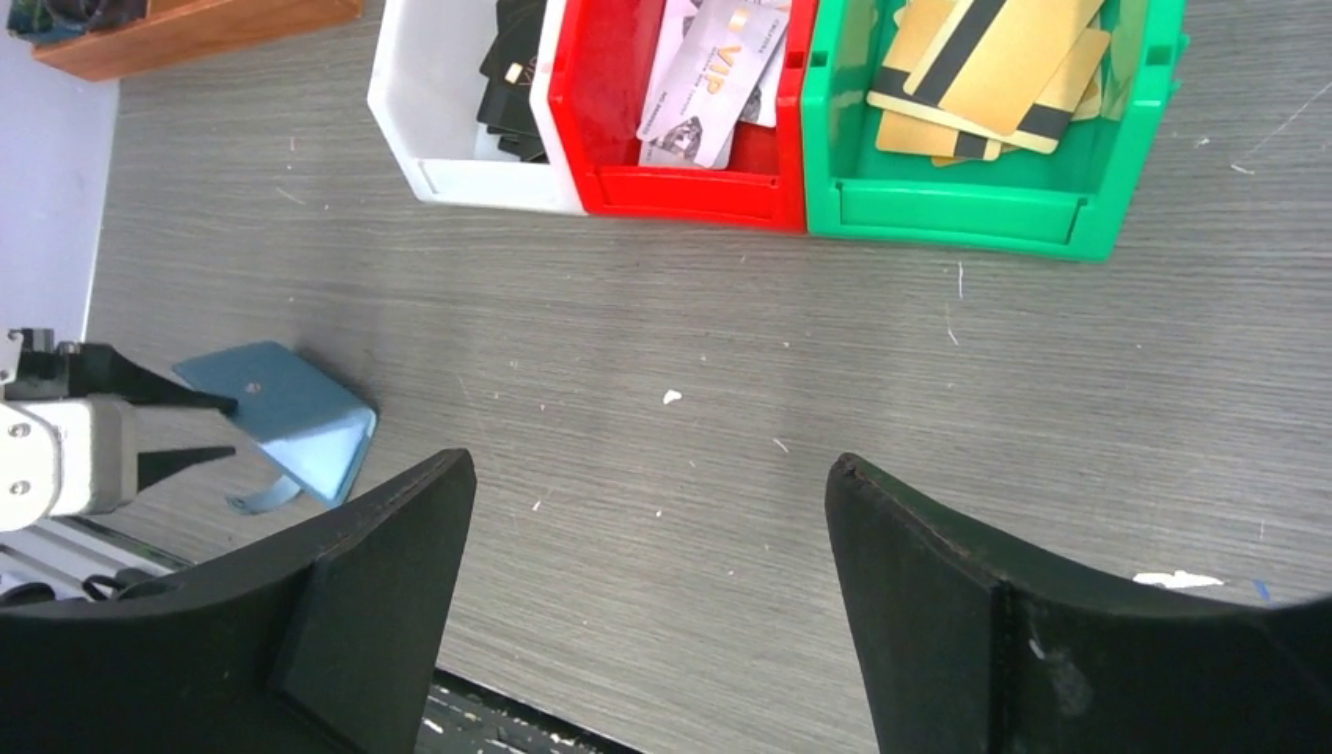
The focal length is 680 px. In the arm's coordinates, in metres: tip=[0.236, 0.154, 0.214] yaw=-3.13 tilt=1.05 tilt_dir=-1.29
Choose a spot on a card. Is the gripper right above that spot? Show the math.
Card: at (908, 134)
Spot straight below the gripper: (830, 466)
Offset right in the image ~ 0.045 m
Offset up in the image ~ 0.152 m
Image right, in the arm's axes = (cos(yaw), sin(yaw)) = (cos(-3.13), sin(-3.13)) = (-1.000, -0.012)
Image up, in the arm's axes = (-sin(yaw), cos(yaw)) = (0.012, -1.000)
Move = offset right * image right + offset up * image up = 0.045 * (-1.000, -0.012) + 0.152 * (0.012, -1.000) = (-0.043, -0.153) m
Goal = tip + move = (0.236, 0.154) + (-0.043, -0.153) = (0.193, 0.001) m
Distance to move = sqrt((-0.043)**2 + (-0.153)**2) = 0.159 m
Lined up (within 0.02 m)? 0.159 >= 0.02, so no
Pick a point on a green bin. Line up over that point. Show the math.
Green bin: at (1034, 203)
Spot straight below the gripper: (830, 466)
Offset right in the image ~ 0.091 m
Offset up in the image ~ 0.100 m
Image right, in the arm's axes = (cos(yaw), sin(yaw)) = (cos(-3.13), sin(-3.13)) = (-1.000, -0.012)
Image up, in the arm's axes = (-sin(yaw), cos(yaw)) = (0.012, -1.000)
Move = offset right * image right + offset up * image up = 0.091 * (-1.000, -0.012) + 0.100 * (0.012, -1.000) = (-0.090, -0.101) m
Goal = tip + move = (0.236, 0.154) + (-0.090, -0.101) = (0.146, 0.053) m
Distance to move = sqrt((-0.090)**2 + (-0.101)**2) = 0.135 m
Lined up before moving (within 0.02 m)? 0.135 >= 0.02, so no
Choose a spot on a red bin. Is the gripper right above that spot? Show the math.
Red bin: at (746, 195)
Spot straight below the gripper: (830, 466)
Offset right in the image ~ -0.025 m
Offset up in the image ~ 0.124 m
Image right, in the arm's axes = (cos(yaw), sin(yaw)) = (cos(-3.13), sin(-3.13)) = (-1.000, -0.012)
Image up, in the arm's axes = (-sin(yaw), cos(yaw)) = (0.012, -1.000)
Move = offset right * image right + offset up * image up = -0.025 * (-1.000, -0.012) + 0.124 * (0.012, -1.000) = (0.026, -0.124) m
Goal = tip + move = (0.236, 0.154) + (0.026, -0.124) = (0.262, 0.030) m
Distance to move = sqrt(0.026**2 + (-0.124)**2) = 0.127 m
Lined up (within 0.02 m)? 0.127 >= 0.02, so no
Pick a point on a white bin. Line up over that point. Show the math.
White bin: at (437, 32)
Spot straight below the gripper: (830, 466)
Offset right in the image ~ -0.206 m
Offset up in the image ~ 0.253 m
Image right, in the arm's axes = (cos(yaw), sin(yaw)) = (cos(-3.13), sin(-3.13)) = (-1.000, -0.012)
Image up, in the arm's axes = (-sin(yaw), cos(yaw)) = (0.012, -1.000)
Move = offset right * image right + offset up * image up = -0.206 * (-1.000, -0.012) + 0.253 * (0.012, -1.000) = (0.209, -0.251) m
Goal = tip + move = (0.236, 0.154) + (0.209, -0.251) = (0.445, -0.097) m
Distance to move = sqrt(0.209**2 + (-0.251)**2) = 0.327 m
Lined up before moving (within 0.02 m)? 0.327 >= 0.02, so no
